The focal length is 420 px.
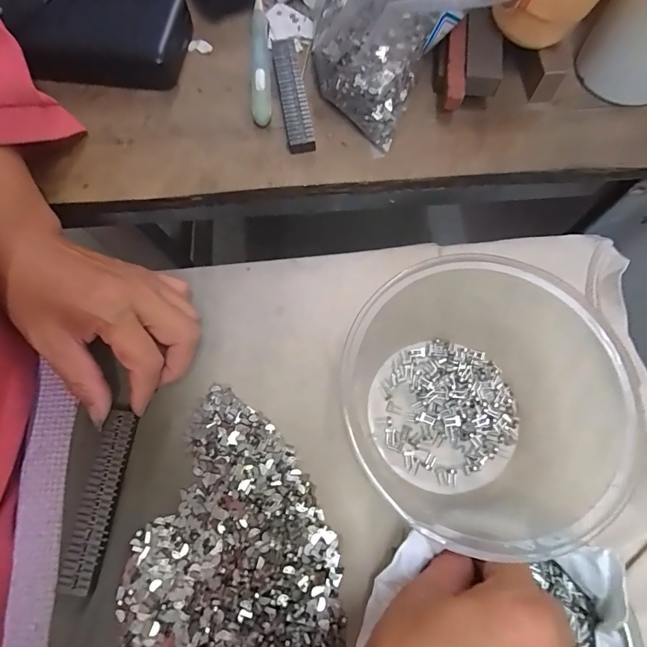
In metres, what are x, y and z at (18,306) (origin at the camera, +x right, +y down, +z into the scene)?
(-0.166, -0.009, 0.226)

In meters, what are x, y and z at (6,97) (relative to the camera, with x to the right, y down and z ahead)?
(-0.192, -0.137, 0.252)

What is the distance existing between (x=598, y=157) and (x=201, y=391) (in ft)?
1.022

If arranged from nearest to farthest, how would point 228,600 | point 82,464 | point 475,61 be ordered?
point 228,600 < point 82,464 < point 475,61

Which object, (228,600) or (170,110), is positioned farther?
(170,110)

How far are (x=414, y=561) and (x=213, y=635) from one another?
11.2 cm

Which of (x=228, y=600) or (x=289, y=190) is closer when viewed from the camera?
(x=228, y=600)

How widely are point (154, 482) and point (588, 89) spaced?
406mm

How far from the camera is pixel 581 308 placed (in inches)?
8.48

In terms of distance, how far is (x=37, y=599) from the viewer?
0.234 meters

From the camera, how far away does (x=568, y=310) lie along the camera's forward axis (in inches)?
8.67

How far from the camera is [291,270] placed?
30.3cm

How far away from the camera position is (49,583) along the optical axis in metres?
0.237

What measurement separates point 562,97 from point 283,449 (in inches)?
12.48

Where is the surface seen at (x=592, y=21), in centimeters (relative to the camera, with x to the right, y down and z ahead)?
(18.7, -21.0, 28.8)

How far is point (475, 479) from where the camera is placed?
25.5cm

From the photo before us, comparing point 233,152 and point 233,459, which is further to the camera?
point 233,152

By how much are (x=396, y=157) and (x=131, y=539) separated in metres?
0.297

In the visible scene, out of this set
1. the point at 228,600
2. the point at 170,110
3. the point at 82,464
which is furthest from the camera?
the point at 170,110

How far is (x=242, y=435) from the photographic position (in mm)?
256

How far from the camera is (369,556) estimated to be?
0.235 m

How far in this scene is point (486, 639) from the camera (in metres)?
0.148

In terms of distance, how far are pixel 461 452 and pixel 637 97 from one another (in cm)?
28.8
